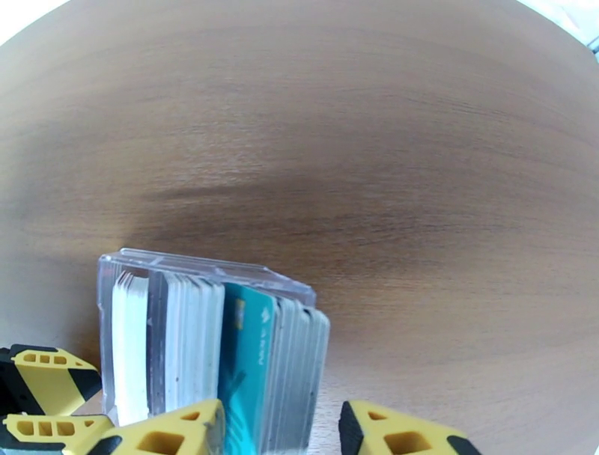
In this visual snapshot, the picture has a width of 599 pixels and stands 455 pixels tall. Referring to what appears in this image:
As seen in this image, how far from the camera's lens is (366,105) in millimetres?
175

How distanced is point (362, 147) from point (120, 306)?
151 mm

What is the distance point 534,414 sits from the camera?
0.167 metres

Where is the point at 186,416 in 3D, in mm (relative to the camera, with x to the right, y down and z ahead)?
(-29, 45, 72)

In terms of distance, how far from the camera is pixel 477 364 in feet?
0.556

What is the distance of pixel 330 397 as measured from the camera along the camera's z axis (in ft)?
0.559

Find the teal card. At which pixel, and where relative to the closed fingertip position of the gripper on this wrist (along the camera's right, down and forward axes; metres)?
(251,359), offset (-0.016, -0.012, 0.007)

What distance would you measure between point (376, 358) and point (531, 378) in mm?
138

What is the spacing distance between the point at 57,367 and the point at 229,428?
4.69 inches

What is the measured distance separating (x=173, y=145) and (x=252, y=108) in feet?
0.175

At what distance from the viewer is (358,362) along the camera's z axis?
0.561ft

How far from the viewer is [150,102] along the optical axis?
0.580 feet

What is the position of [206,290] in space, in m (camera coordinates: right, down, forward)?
(-0.031, 0.015, 0.107)

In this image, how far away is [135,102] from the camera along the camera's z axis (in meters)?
0.177

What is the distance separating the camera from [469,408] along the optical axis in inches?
6.64
